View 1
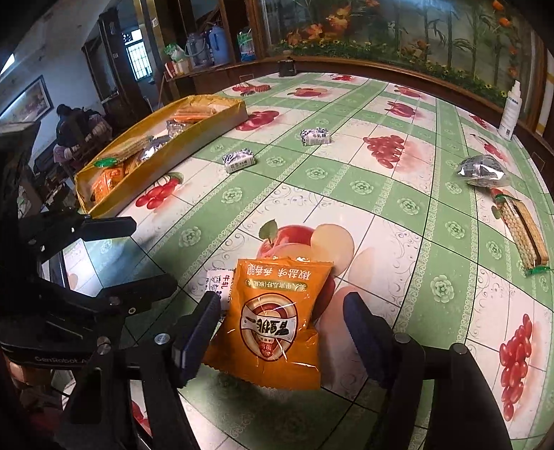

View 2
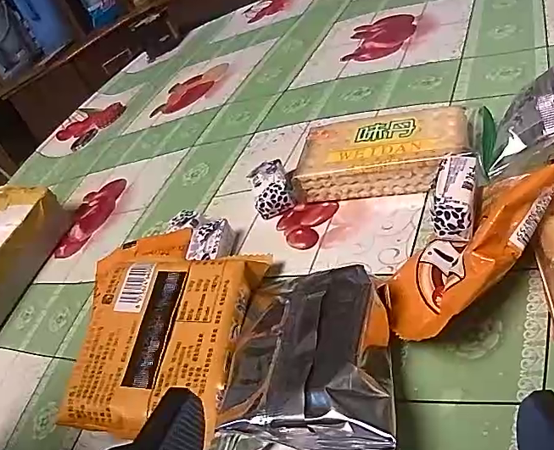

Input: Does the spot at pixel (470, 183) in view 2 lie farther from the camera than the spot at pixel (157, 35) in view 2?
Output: no
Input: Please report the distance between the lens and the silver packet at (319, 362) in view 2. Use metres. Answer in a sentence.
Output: Seen from the camera, the silver packet at (319, 362) in view 2 lies at a depth of 0.163 meters.
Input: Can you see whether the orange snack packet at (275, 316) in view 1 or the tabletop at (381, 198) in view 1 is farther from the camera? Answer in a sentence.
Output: From the camera's viewpoint, the farther of the orange snack packet at (275, 316) in view 1 and the tabletop at (381, 198) in view 1 is the tabletop.
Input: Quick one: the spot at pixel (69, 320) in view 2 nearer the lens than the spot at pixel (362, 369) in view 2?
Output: no
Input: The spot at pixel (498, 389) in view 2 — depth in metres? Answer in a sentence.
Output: The range from the camera to the spot at pixel (498, 389) in view 2 is 0.155 meters.
